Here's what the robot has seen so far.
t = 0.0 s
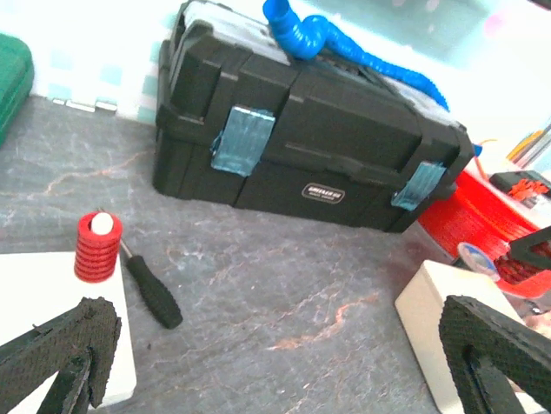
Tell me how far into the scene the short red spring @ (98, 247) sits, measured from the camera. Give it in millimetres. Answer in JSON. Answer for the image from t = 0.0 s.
{"answer_mm": 253}
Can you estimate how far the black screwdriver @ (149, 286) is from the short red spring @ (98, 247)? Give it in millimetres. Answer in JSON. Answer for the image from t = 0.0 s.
{"answer_mm": 65}
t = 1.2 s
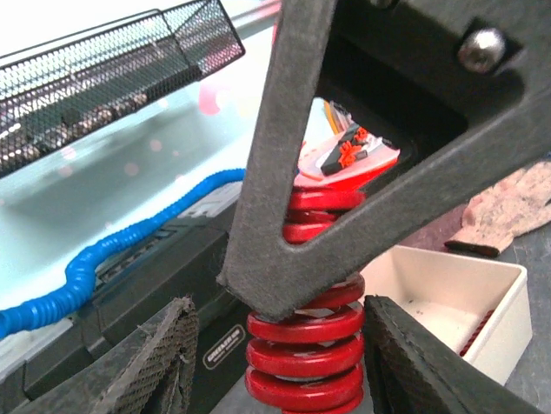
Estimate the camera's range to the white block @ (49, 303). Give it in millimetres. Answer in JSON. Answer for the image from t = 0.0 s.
{"answer_mm": 253}
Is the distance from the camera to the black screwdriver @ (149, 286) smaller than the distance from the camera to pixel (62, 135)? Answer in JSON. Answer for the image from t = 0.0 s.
{"answer": true}
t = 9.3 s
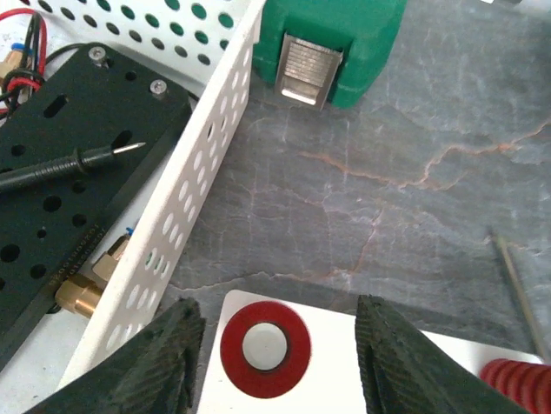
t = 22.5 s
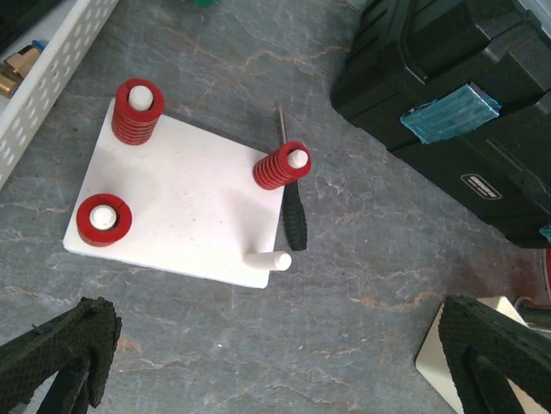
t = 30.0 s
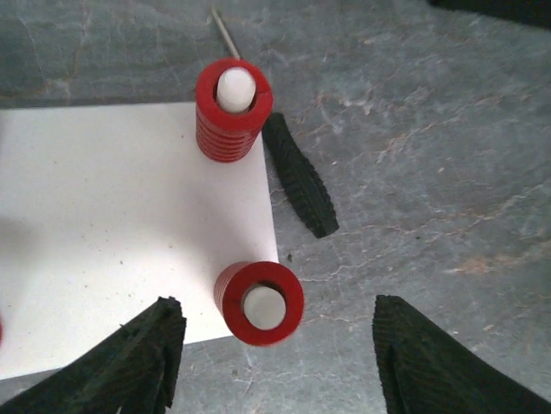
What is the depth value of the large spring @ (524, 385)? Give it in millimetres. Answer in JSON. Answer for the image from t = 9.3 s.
{"answer_mm": 134}
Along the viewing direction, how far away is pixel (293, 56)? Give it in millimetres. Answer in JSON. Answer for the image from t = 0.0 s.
{"answer_mm": 379}
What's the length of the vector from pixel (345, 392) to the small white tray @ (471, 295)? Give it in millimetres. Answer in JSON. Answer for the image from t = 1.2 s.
{"answer_mm": 312}
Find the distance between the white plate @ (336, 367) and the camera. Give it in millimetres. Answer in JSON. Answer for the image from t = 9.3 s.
{"answer_mm": 160}
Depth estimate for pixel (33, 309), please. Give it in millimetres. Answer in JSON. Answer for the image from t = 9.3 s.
{"answer_mm": 153}
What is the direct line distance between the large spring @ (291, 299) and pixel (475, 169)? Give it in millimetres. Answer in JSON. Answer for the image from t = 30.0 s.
{"answer_mm": 172}
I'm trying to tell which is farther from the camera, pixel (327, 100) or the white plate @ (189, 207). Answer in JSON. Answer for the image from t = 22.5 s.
{"answer": "pixel (327, 100)"}
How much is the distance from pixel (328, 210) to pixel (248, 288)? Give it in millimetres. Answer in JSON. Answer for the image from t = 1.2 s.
{"answer_mm": 26}
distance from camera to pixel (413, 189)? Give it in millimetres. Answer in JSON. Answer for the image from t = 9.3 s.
{"answer_mm": 209}
